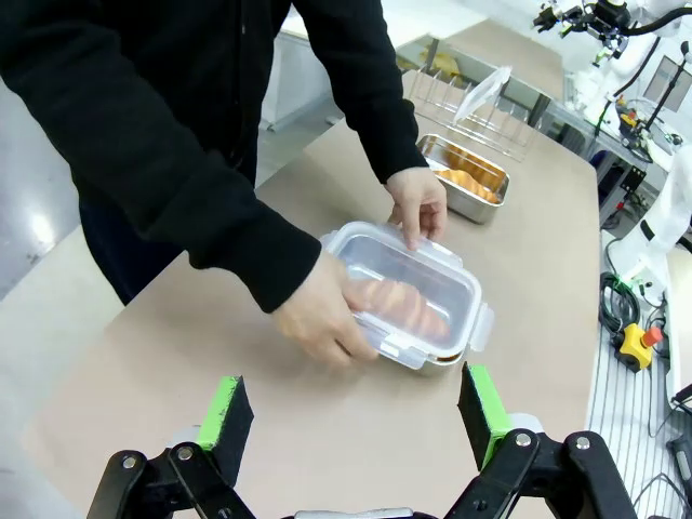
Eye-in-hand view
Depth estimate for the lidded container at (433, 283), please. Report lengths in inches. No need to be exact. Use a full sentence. In this image, the depth of the lidded container at (433, 283) is roughly 19 inches.
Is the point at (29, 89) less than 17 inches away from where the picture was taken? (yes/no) yes
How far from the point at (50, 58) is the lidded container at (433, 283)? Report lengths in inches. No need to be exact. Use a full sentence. Measured in 3D, the distance from the lidded container at (433, 283) to the point at (50, 58) is 19 inches.
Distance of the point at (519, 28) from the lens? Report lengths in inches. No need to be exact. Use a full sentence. The point at (519, 28) is at a depth of 97 inches.
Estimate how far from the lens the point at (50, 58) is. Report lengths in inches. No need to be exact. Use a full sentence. The point at (50, 58) lies at roughly 9 inches from the camera.
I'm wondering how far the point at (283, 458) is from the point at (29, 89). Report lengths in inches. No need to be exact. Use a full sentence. The straight-line distance between the point at (29, 89) and the point at (283, 458) is 17 inches.
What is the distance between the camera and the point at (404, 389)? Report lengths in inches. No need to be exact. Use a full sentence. Along the camera's viewing axis, the point at (404, 389) is 17 inches out.
